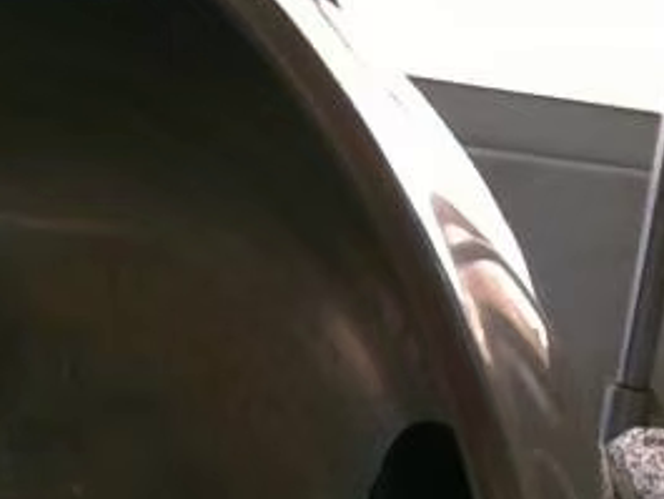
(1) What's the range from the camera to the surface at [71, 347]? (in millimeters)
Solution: The camera is 132 millimetres from the surface at [71, 347].
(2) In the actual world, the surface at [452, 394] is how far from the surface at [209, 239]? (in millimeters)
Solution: ~62 millimetres
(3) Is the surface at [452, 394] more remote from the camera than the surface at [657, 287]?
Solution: no
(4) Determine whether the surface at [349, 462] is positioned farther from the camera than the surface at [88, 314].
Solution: no
